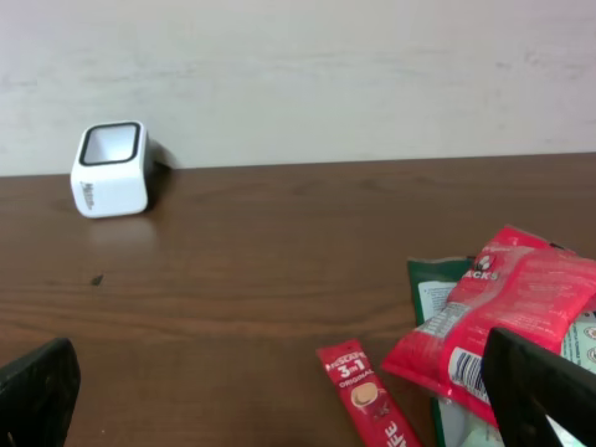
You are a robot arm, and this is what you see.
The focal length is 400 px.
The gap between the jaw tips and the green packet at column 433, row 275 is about 31.3cm.
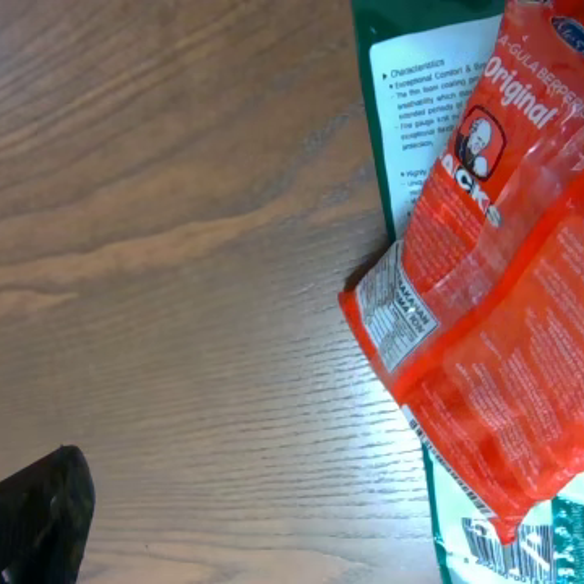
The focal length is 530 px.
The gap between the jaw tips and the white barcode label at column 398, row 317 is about 7.7cm.
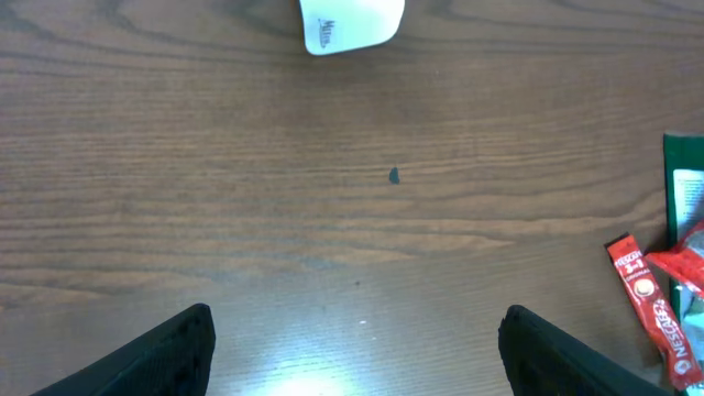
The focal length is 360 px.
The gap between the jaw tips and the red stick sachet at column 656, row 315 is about 40.8cm.
